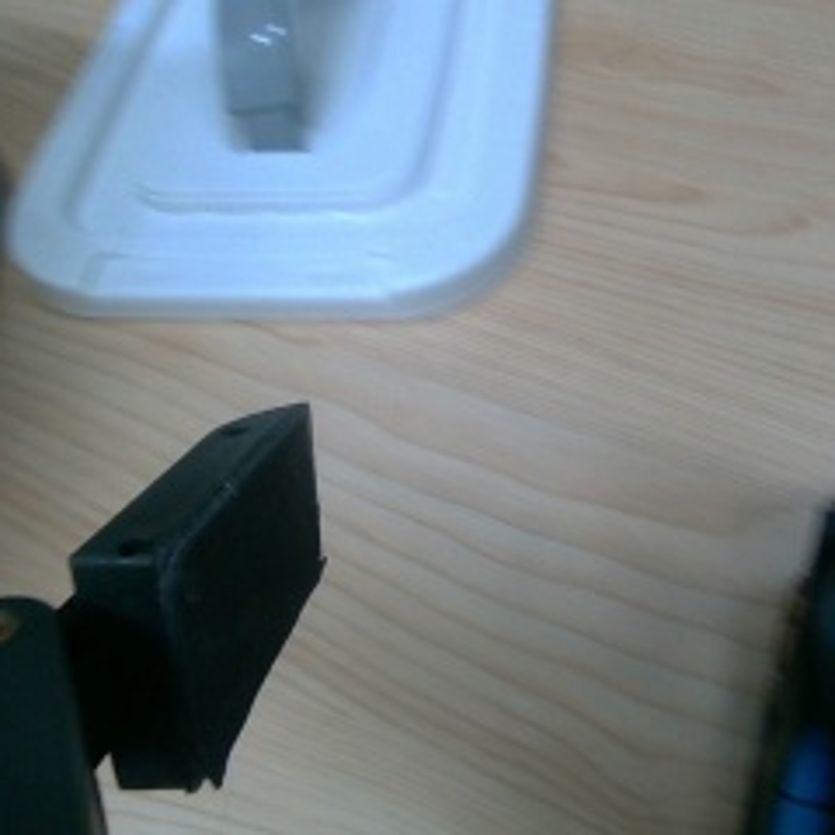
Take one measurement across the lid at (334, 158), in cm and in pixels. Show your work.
Real size ≈ 17.1 cm
Edge pixels: (33, 158), (537, 158)
Size in pixels = 537 − 33 = 504 px
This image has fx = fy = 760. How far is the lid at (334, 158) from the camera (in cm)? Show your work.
Distance from the camera = focal length × real size ÷ size in pixels = 760 × 17.1 ÷ 504 = 25.8 cm
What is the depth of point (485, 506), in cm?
19.2
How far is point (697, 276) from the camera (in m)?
0.224
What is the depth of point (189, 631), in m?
0.067
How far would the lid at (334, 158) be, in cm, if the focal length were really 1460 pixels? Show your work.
Distance from the camera = focal length × real size ÷ size in pixels = 1460 × 17.1 ÷ 504 = 49.5 cm
